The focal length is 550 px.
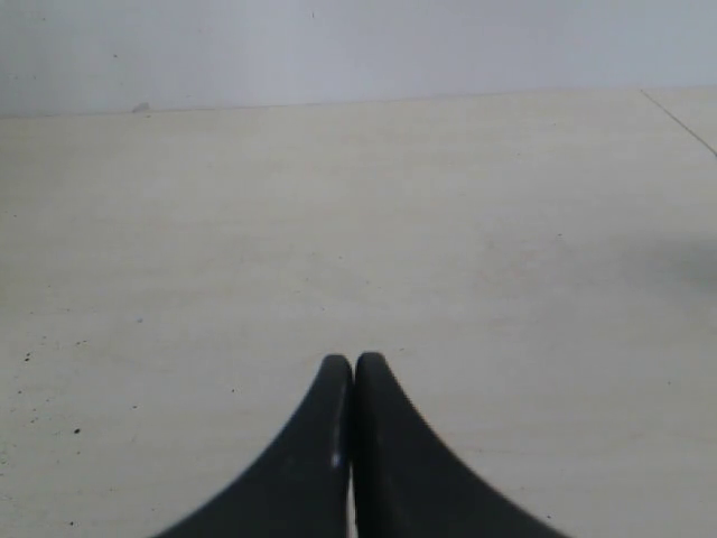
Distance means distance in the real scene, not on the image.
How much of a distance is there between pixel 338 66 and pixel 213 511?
0.64 m

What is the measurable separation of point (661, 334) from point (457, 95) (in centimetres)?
41.4

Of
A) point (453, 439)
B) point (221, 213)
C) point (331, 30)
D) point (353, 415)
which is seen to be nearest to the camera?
point (353, 415)

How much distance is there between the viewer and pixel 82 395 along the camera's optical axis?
13.62 inches

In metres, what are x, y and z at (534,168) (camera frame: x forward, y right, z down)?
(0.560, 0.180, -0.078)

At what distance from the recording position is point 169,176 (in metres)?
0.56

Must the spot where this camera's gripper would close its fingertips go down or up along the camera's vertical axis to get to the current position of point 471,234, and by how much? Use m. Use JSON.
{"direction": "up", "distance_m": 0.041}

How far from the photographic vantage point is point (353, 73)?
0.66m

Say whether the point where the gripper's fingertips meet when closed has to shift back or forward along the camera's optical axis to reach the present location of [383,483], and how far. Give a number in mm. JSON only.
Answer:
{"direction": "back", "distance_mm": 49}

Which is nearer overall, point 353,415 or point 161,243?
point 353,415

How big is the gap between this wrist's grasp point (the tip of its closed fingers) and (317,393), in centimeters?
2.5

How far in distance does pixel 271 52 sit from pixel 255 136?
10.1 cm

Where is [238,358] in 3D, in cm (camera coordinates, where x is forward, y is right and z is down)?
(36.6, -7.8, 7.4)

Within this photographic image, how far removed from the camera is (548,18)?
0.64 meters

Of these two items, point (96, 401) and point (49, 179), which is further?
point (49, 179)

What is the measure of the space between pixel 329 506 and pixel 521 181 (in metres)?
0.51

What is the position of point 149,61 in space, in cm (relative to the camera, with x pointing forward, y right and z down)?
(64.4, -24.0, -21.3)

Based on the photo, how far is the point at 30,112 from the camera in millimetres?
677

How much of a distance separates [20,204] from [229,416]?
33.9cm

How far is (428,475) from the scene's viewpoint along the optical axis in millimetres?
72

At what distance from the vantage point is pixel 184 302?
0.41 metres

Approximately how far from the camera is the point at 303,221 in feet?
1.61

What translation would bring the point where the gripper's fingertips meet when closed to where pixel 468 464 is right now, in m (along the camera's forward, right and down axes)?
(0.180, 0.061, 0.087)

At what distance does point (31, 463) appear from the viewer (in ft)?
1.01

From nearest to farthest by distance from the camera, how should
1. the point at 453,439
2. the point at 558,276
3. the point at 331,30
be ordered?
the point at 453,439, the point at 558,276, the point at 331,30

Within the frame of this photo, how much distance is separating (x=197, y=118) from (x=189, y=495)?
19.35 inches

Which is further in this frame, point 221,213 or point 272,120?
point 272,120
